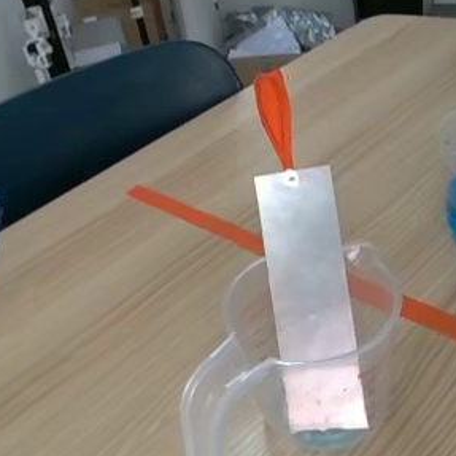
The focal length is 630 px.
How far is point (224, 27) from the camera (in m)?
2.70
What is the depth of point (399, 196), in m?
0.54
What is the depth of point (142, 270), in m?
0.53
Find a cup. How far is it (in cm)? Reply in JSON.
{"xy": [243, 366], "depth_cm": 31.0}
